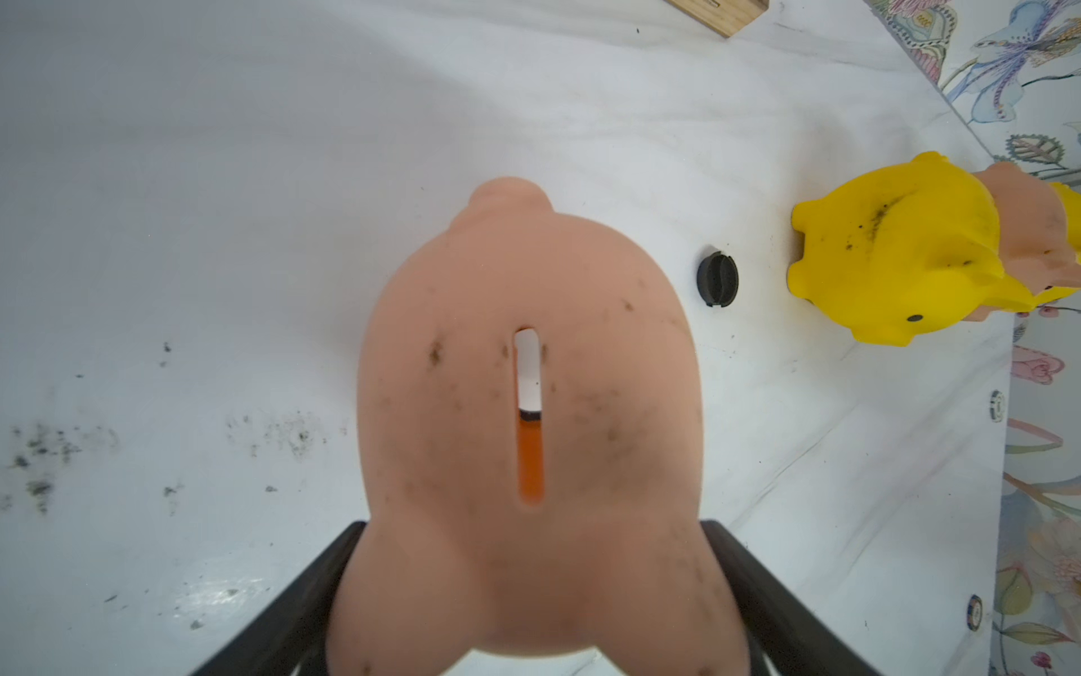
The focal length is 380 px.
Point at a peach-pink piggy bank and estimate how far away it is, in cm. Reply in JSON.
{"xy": [553, 555], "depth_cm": 7.0}
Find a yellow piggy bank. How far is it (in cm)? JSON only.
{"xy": [898, 266], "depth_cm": 23.2}
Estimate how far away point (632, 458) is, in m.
0.07
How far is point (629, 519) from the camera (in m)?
0.07
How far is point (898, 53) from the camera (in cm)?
38.6
